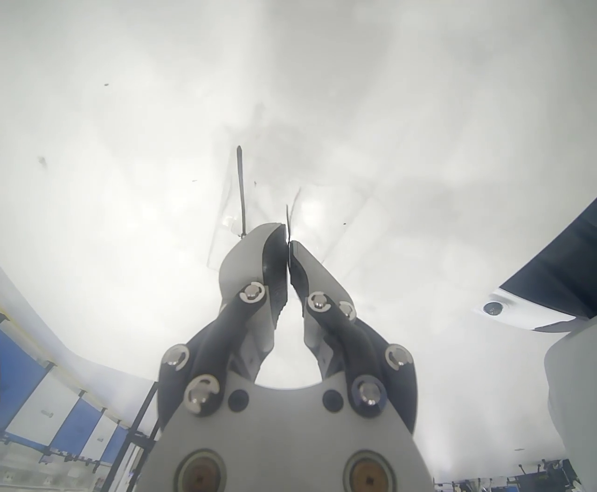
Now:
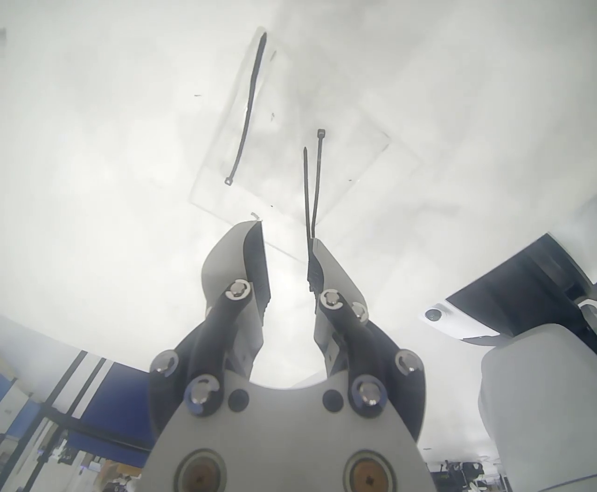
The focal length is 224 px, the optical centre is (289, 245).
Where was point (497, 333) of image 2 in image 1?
[572, 317]
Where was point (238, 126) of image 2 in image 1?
[231, 194]
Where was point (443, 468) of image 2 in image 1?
[541, 469]
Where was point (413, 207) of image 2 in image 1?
[407, 228]
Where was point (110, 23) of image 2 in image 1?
[118, 140]
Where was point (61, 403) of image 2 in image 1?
[145, 427]
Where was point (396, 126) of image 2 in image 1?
[366, 164]
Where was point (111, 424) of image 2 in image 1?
hidden
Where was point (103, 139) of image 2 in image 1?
[136, 221]
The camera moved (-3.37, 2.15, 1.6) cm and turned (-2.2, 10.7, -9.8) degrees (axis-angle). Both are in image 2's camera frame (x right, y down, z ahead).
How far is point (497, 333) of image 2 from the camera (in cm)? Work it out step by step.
Match in image 1: (572, 317)
Lens distortion: too large to triangulate
Depth ≈ 72.3 cm
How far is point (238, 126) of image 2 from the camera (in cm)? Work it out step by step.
Match in image 1: (231, 194)
Lens distortion: small
Without the rotation = (231, 194) rotated by (2.2, -10.7, 9.8) degrees = (194, 168)
Parallax in x = 194 − 238 = -44 px
Pixels from centre = 194 − 289 = -95 px
Depth = (focal length × move right − pixels from centre × move ahead) / parallax = (224 × (-3.37) − (-95) × 1.6) / (-44) = (-754.88 − (-152)) / (-44) = -602.88 / (-44) = 13.7 cm
